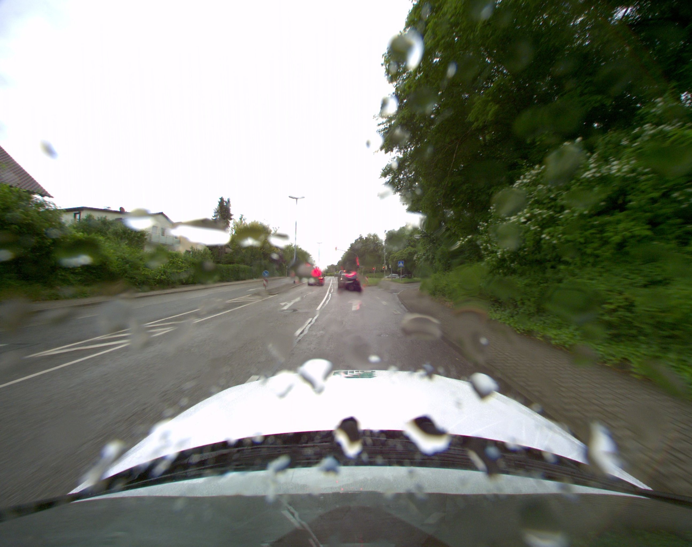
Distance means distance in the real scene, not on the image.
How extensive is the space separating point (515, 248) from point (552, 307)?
165 centimetres

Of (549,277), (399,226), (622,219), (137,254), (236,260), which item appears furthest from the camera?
(399,226)

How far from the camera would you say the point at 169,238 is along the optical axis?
1505 inches

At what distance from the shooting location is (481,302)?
29.6 feet

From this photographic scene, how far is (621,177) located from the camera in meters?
4.71

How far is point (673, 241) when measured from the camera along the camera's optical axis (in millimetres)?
4544

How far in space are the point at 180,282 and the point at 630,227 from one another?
90.5 ft

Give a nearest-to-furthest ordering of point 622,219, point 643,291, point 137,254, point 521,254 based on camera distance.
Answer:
point 643,291, point 622,219, point 521,254, point 137,254

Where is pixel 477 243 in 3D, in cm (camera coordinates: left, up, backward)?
(-446, 99, -914)

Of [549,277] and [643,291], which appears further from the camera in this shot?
[549,277]

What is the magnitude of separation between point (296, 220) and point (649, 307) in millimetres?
30266

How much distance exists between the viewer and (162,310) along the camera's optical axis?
423 inches

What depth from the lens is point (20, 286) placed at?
38.9 ft

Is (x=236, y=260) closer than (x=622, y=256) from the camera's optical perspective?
No

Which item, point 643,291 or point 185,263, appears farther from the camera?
point 185,263

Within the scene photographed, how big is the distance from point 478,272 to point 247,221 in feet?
147

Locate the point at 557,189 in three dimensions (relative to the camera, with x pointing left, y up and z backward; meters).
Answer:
(-4.25, 1.67, -5.34)

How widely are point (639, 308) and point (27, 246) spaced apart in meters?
19.9

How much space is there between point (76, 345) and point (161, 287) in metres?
17.4

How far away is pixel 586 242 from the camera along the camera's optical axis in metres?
5.01

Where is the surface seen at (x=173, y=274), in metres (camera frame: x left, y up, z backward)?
(15.16, -0.18, -22.10)

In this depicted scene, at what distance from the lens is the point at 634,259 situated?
15.3ft

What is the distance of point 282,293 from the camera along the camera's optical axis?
60.9ft
